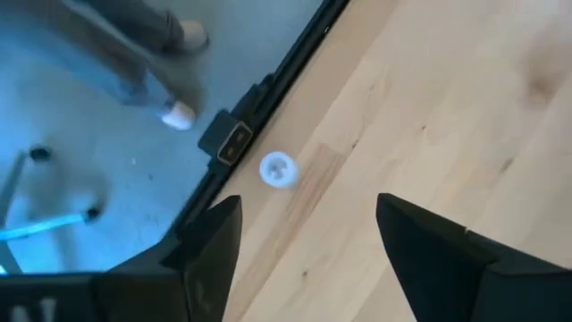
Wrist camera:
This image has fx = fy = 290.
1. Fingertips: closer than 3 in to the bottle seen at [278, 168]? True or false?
False
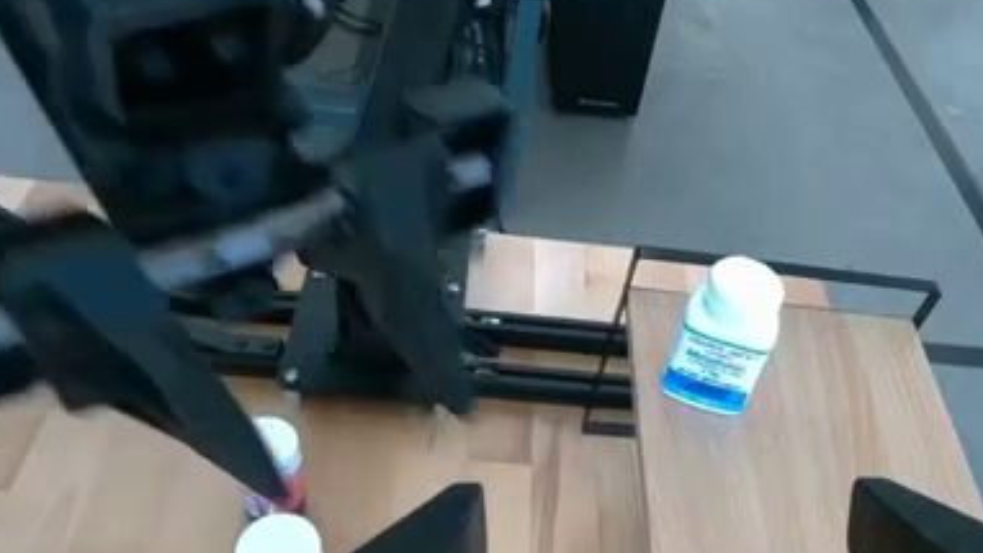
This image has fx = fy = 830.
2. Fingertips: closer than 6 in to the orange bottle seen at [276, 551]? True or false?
False
